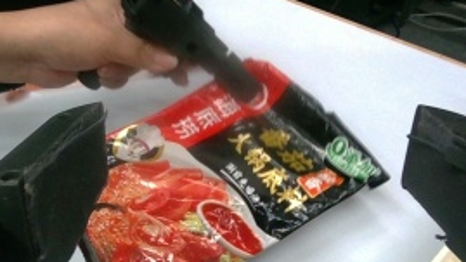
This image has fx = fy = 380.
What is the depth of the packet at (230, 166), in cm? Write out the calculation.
Actual span ≈ 19.9 cm
Edge pixels: (86, 250), (327, 112)
Span in the image = √((327 − 86)² + (250 − 112)²) = 278 px
Distance = focal length × actual span ÷ span in the image = 380 × 19.9 ÷ 278 = 27.2 cm
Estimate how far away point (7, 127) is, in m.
0.37
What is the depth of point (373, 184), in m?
0.27
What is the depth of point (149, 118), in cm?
32.0
